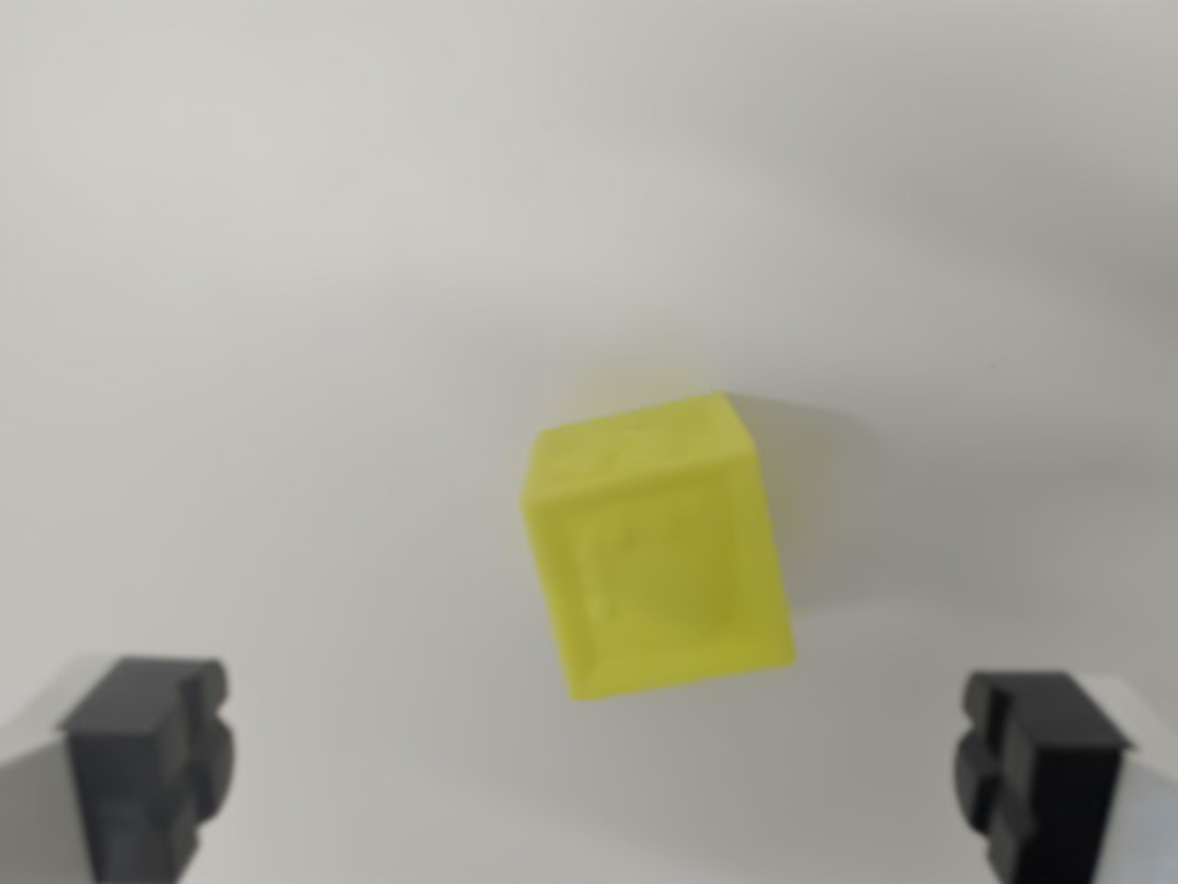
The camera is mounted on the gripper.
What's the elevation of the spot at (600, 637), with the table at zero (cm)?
4.8 cm
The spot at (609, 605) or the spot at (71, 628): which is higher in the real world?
the spot at (609, 605)
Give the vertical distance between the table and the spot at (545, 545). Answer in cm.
4.8 cm
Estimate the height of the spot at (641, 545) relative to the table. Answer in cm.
4.7 cm
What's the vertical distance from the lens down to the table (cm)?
24.7 cm
